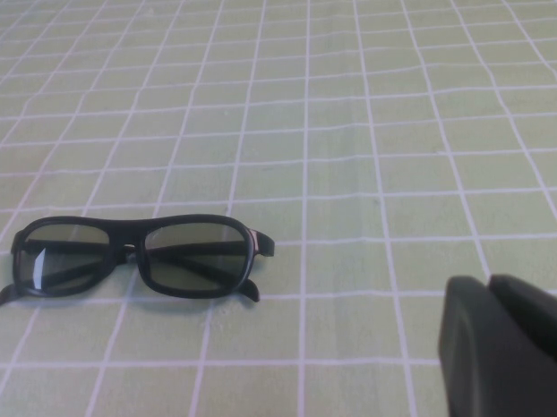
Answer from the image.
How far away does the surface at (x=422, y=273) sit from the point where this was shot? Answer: About 31.6 centimeters from the camera.
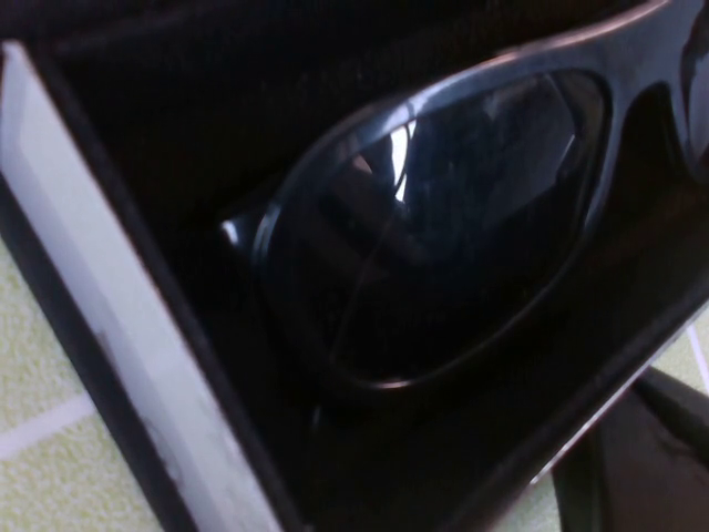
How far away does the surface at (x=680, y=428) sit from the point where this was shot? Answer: About 8.9 centimeters from the camera.
